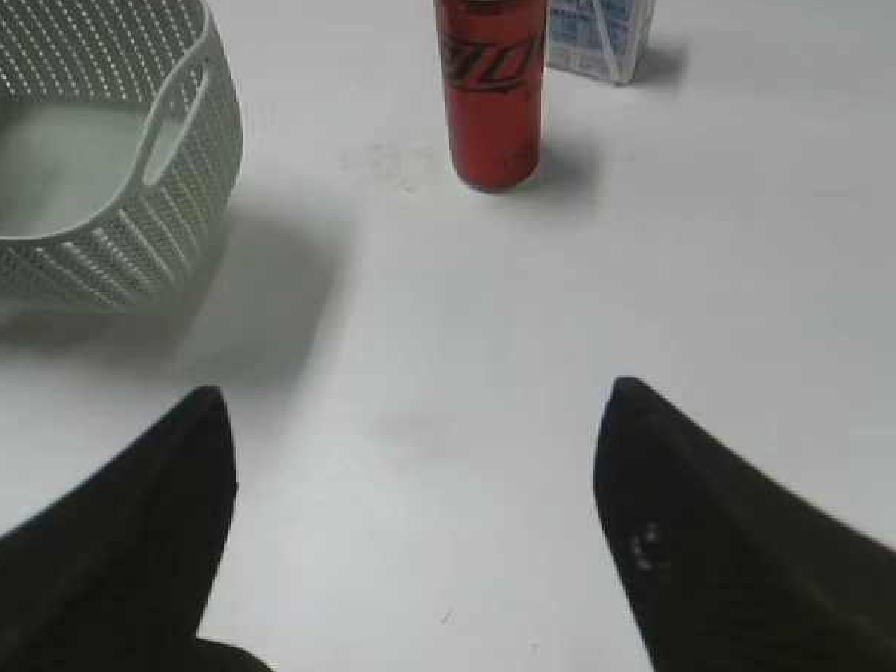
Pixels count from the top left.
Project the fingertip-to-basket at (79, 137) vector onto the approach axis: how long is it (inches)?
13.3 inches in the pointing direction.

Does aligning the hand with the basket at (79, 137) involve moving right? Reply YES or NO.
NO.

